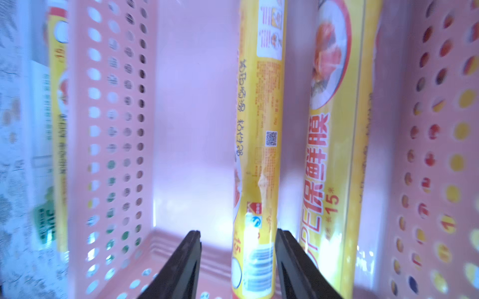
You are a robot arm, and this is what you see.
For a straight-on approach to the inner yellow roll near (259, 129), what lateral and vertical repositioning does the gripper need first?
Right 0.016 metres, up 0.041 metres.
How much space is there between your fingertips and the pink basket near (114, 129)?
Roughly 0.151 metres.
how far do the fingers have to go forward to get to the inner yellow roll
Roughly 0.057 metres.
